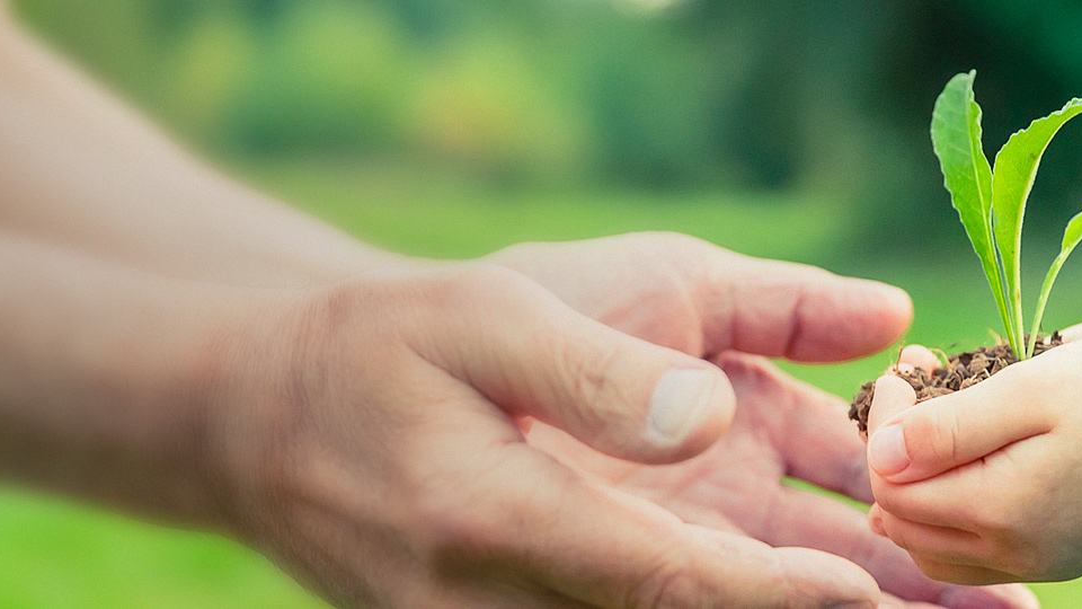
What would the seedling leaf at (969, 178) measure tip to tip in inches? approx. 2.6 inches
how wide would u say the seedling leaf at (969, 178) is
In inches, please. approx. 0.4 inches
